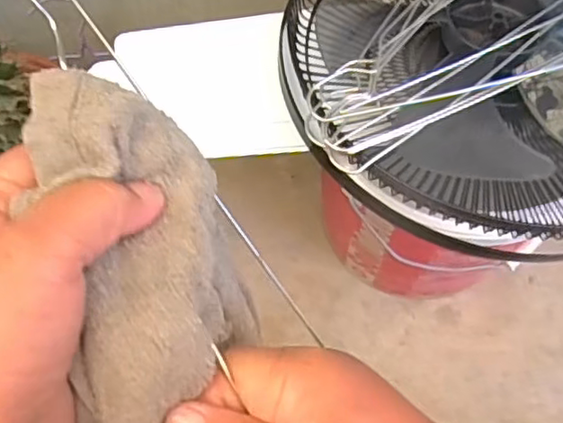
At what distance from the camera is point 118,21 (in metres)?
0.732

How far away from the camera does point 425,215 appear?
17.98 inches

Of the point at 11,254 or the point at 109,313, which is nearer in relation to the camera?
the point at 11,254

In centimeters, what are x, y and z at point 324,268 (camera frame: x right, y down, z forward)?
(5.1, 6.8, 79.1)

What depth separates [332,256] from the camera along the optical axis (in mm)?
797

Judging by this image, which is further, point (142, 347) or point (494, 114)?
point (494, 114)

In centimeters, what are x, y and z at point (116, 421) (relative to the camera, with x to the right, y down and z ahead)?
(-5.6, 7.1, 22.0)

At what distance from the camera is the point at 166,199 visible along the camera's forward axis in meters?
0.236

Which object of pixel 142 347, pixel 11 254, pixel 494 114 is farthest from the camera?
pixel 494 114

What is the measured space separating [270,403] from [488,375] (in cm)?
55.7

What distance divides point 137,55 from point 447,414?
1.675ft

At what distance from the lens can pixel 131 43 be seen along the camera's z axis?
22.57 inches

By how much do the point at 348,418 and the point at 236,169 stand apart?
619mm

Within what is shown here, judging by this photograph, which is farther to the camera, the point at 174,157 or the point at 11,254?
the point at 174,157

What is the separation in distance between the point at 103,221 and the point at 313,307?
22.21 inches

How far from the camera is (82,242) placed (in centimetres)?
19.7

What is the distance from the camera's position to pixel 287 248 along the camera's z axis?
81.7 cm

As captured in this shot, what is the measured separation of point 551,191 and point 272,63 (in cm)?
25.5

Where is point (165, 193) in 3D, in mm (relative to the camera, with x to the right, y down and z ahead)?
(-44, -7, 237)

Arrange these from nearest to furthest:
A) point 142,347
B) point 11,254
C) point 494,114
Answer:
point 11,254 → point 142,347 → point 494,114

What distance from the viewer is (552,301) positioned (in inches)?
30.36

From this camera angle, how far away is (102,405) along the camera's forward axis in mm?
219
